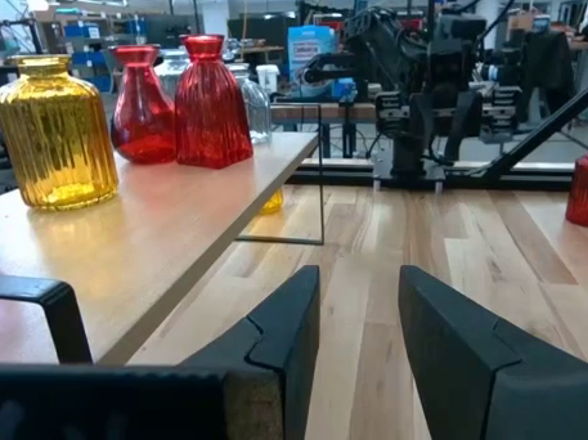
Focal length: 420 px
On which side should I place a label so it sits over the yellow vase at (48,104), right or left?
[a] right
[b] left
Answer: [b] left
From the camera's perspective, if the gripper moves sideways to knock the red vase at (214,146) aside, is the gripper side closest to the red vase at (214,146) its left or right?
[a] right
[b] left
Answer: [b] left
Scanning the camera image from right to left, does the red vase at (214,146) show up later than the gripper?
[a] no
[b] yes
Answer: [b] yes
